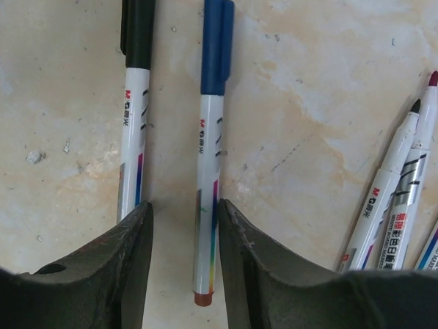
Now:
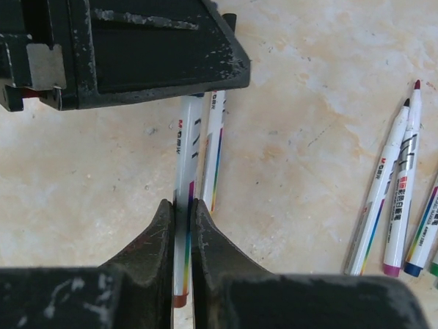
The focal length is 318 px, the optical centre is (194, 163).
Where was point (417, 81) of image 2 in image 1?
[435, 72]
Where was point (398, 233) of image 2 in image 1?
hidden
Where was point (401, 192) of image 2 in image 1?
[396, 233]
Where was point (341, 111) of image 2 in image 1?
[321, 119]
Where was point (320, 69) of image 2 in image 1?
[293, 54]
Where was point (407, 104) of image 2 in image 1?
[416, 109]
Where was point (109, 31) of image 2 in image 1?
moved
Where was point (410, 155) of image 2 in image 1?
[414, 184]
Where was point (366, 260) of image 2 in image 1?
hidden
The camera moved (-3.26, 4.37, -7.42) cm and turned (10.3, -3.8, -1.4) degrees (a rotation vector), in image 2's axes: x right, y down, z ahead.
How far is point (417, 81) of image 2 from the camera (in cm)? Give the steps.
In image 1: (435, 72)
Lens distortion: small
With the camera's turn undone = (435, 72) rotated by (-10.3, 3.8, 1.4) degrees = (463, 134)
Parallax in y = 134 - 81 = 53 px
Pixels from centre = 134 - 163 = -29 px
Depth = (focal length * move down - pixels from centre * move ahead) / parallax = (318 * 4.37 - (-29) * (-7.42)) / 53 = (1389.66 - 215.18) / 53 = 1174.48 / 53 = 22.2 cm
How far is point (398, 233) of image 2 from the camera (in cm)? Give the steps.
In image 1: hidden, so can't triangulate
Estimated depth ~ 21.0 cm
